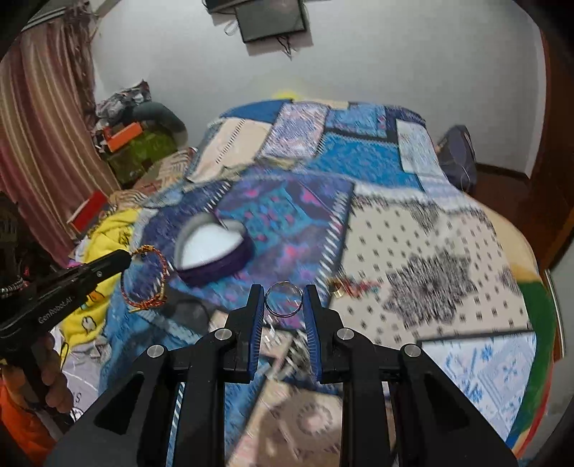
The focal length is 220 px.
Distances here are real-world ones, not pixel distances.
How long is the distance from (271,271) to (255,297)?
156 mm

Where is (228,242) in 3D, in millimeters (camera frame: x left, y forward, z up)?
(63, 267, -6)

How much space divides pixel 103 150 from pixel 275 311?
74.00 inches

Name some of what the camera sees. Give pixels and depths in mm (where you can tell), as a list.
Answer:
- striped curtain (39, 151)
- silver ring (283, 299)
- patchwork quilt (448, 280): 173 mm
- dark bag (459, 158): 957 mm
- bracelet (147, 280)
- tin (215, 255): 255 mm

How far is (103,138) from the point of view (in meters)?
1.216

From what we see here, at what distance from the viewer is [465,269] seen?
0.163 meters

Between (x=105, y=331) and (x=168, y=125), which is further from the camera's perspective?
(x=168, y=125)

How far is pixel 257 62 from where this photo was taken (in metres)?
1.102

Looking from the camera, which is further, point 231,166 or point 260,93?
point 260,93

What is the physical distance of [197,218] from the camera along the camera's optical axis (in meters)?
0.299

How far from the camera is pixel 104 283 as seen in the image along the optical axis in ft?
1.320

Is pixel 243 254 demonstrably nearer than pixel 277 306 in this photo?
No

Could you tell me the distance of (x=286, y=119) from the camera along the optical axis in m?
0.671

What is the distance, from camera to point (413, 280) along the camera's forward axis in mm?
210

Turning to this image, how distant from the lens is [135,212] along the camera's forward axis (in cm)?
53.7

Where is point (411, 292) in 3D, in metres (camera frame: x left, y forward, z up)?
(-0.139, 0.200, -0.058)

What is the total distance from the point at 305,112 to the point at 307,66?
2.518 feet

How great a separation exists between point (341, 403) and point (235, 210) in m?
0.286
